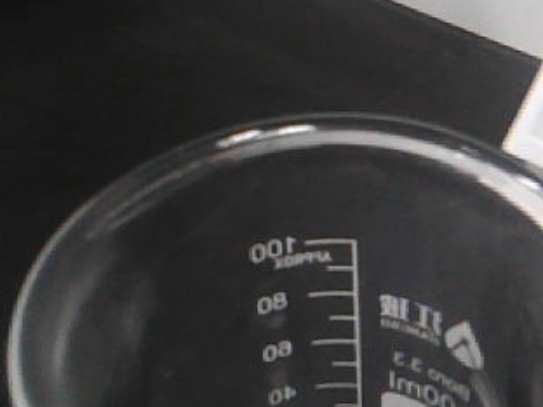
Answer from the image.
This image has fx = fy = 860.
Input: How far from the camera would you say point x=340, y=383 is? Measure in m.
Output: Somewhere near 0.13 m.
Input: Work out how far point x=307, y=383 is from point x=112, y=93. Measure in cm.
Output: Approximately 66 cm.
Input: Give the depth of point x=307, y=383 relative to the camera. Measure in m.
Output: It's about 0.13 m away.
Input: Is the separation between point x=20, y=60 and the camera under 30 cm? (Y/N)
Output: N
